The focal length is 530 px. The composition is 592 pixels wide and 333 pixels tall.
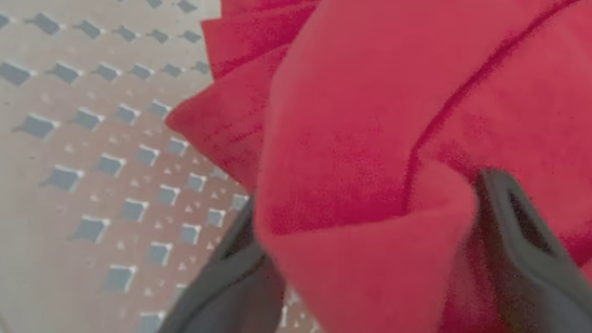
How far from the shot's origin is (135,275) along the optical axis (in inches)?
6.40

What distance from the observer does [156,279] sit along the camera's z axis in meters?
0.168

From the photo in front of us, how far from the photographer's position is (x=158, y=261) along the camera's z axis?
0.564 feet

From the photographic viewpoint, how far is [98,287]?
0.151 m

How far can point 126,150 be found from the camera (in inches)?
6.98

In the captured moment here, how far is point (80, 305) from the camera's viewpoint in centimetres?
14.4

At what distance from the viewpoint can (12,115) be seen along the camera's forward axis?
5.82 inches

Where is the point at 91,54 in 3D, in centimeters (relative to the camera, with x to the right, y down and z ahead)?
(-6.2, -3.5, 17.5)

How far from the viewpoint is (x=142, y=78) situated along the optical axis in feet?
0.632

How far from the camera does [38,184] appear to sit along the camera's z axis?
0.484 feet

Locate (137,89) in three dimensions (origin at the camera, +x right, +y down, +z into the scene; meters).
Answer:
(-0.052, -0.026, 0.189)
